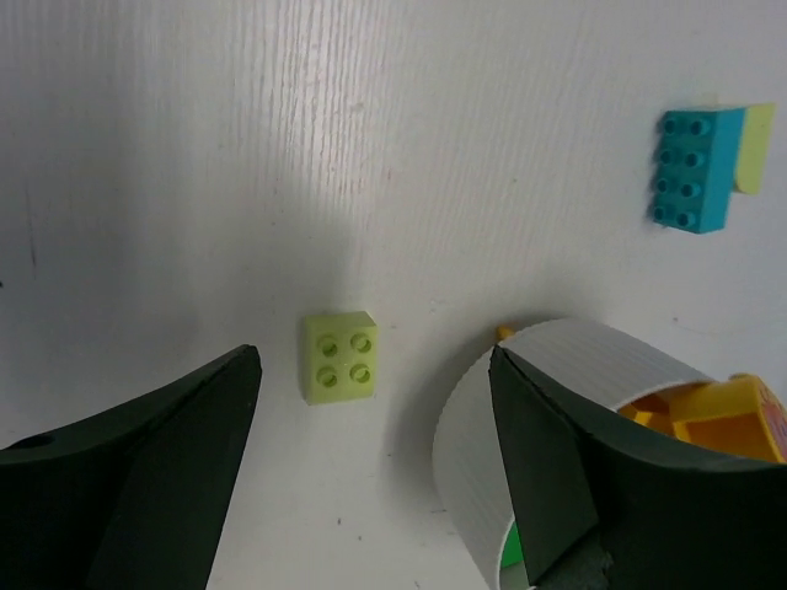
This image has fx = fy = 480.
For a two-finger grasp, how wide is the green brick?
0.033 m.
